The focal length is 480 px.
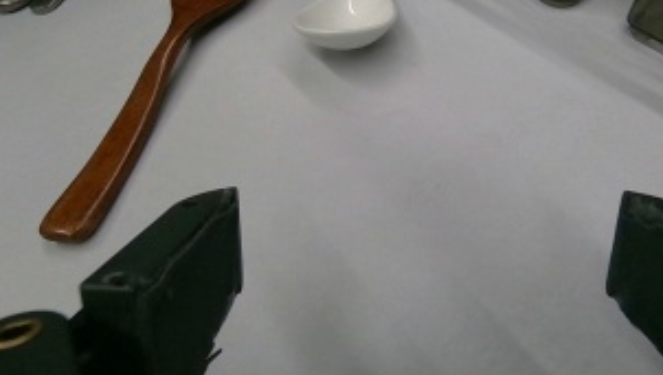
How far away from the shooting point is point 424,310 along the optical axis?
0.130 meters

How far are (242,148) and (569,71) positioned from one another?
5.11 inches

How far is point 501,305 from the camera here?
0.416 ft

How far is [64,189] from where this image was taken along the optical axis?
180 millimetres

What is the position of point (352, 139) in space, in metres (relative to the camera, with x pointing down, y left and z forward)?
(-0.018, -0.008, 0.174)

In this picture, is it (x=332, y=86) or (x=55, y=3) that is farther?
(x=55, y=3)

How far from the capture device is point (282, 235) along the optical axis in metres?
0.153

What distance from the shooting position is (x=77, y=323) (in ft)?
0.219

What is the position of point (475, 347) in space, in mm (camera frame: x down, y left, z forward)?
(42, -37, 121)

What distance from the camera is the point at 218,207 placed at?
8.7 cm

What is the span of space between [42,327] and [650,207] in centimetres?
9.3

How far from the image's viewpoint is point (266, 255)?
14.9 cm

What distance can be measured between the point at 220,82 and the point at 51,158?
70 millimetres

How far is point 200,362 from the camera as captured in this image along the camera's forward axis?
80 millimetres

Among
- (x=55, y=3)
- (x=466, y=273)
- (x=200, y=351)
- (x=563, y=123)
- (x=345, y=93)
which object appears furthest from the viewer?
(x=55, y=3)

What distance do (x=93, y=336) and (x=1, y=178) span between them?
0.154m

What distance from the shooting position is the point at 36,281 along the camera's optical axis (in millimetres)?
157

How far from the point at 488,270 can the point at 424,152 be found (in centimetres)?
4.9

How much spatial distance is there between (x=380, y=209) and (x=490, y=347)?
0.053m

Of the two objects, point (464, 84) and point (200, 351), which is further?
point (464, 84)

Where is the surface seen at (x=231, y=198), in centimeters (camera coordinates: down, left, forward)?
(0.2, 1.8, 9.2)

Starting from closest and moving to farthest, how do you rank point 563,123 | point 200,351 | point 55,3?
point 200,351 → point 563,123 → point 55,3

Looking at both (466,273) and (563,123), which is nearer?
(466,273)
